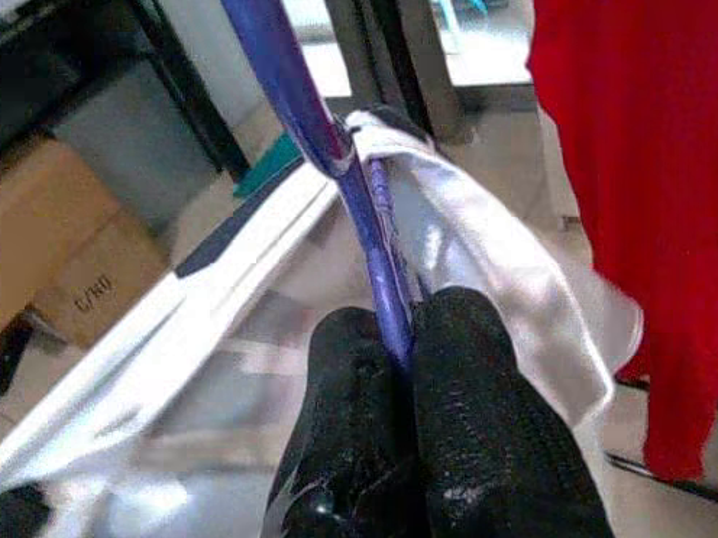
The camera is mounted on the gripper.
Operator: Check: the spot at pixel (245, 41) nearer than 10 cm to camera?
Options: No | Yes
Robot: Yes
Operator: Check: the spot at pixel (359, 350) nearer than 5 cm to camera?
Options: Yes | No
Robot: No
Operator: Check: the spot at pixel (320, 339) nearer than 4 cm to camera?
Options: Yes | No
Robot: No
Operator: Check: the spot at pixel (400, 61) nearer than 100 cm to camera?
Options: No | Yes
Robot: Yes
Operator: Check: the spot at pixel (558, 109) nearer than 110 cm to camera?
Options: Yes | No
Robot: Yes
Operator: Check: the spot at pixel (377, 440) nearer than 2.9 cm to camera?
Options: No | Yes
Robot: No
